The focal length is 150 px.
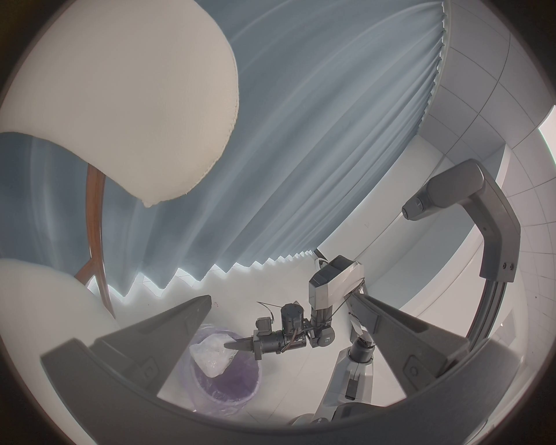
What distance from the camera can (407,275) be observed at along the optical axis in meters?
1.661

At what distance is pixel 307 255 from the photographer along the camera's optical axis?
2220 millimetres

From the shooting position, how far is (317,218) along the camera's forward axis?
1.313 m

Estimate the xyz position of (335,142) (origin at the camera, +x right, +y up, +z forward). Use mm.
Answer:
(276, 378, 629)

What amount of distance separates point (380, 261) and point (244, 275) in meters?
2.125

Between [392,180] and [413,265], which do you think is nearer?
[413,265]

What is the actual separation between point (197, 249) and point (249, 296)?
495mm

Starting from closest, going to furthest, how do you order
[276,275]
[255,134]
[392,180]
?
1. [255,134]
2. [276,275]
3. [392,180]

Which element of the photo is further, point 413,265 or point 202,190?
point 413,265

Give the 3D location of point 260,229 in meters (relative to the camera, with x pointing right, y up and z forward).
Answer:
(-0.086, -0.034, 0.802)

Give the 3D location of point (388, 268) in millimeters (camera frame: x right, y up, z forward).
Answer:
(1764, -718, 1990)

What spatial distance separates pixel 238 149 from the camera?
1.129ft

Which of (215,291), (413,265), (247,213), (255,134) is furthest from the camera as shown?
(413,265)

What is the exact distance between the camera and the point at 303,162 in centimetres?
66.8

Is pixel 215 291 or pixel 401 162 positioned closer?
pixel 215 291

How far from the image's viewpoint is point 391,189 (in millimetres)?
1951

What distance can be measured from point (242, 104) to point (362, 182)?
1432mm

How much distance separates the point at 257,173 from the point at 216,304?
0.707 meters

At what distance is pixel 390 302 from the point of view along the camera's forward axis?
1.650 metres

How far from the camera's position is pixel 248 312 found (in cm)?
82.5

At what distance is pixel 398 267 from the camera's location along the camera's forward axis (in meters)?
1.870

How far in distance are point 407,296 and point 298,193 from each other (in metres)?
2.114

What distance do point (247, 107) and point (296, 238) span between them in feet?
3.939
